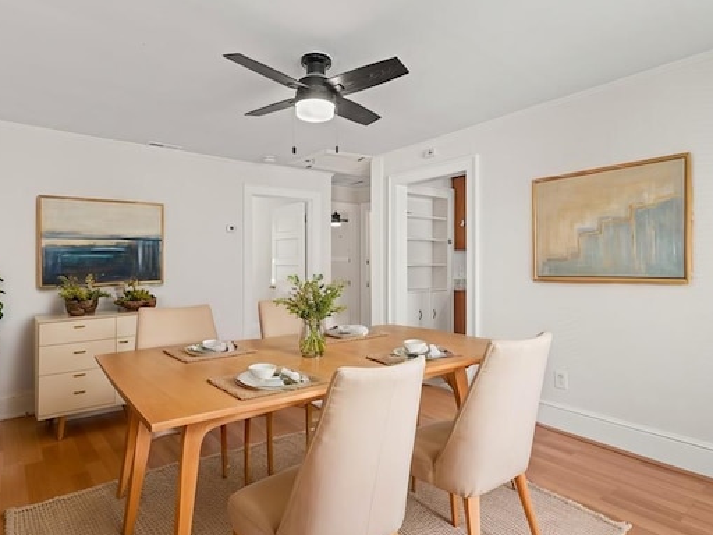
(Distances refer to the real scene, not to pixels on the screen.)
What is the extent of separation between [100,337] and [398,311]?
8.82 ft

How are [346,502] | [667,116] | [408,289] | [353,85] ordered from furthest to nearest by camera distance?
[408,289], [667,116], [353,85], [346,502]

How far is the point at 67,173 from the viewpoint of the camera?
357 cm

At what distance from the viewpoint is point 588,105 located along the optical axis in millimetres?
2995

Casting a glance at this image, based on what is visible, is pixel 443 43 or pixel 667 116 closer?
pixel 443 43

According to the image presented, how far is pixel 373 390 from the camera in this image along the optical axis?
1.20m

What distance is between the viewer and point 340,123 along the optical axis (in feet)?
11.6

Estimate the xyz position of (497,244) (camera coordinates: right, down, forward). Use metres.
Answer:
(1.12, -0.18, 3.56)

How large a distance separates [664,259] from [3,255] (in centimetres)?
458

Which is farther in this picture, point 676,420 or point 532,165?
point 532,165

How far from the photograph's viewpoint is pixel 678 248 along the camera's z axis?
2.62m

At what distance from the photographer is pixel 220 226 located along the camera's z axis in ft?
14.7

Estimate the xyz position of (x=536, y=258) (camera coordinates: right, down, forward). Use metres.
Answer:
(1.31, -0.07, 3.30)

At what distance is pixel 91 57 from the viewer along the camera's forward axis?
2275 millimetres

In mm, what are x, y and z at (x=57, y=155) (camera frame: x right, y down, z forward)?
(-2466, -925, 3510)

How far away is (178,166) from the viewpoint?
4191mm

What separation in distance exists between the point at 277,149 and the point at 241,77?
1647mm

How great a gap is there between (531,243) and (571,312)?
1.85ft

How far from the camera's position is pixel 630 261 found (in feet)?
9.23

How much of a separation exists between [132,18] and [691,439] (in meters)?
3.64

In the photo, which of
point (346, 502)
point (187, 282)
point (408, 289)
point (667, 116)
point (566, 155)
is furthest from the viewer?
point (408, 289)

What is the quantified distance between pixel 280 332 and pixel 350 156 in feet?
7.94
